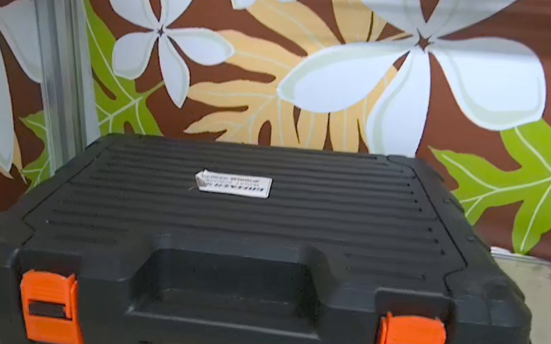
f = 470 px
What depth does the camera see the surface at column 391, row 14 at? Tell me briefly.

488 millimeters, roughly.

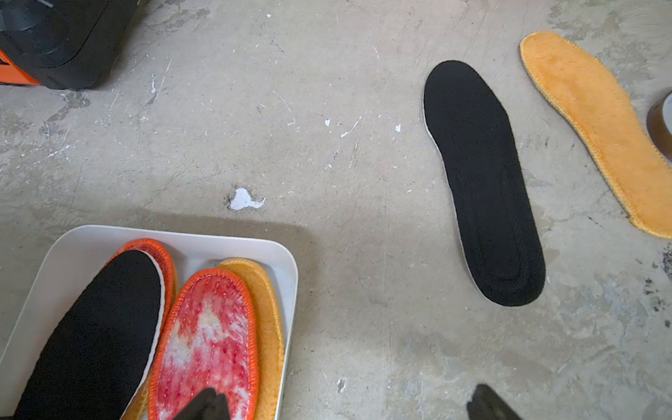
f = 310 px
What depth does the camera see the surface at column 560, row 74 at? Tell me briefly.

326 millimeters, roughly.

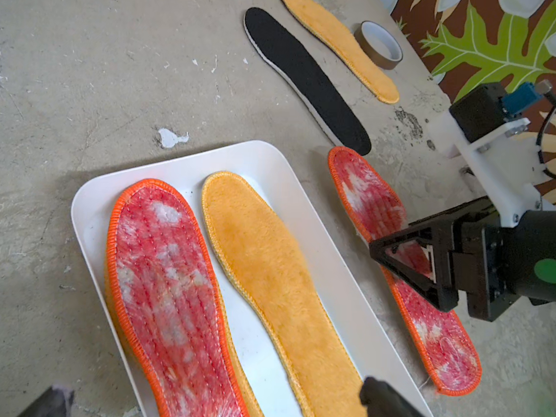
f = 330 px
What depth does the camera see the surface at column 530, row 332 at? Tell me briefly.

452 millimeters, roughly.

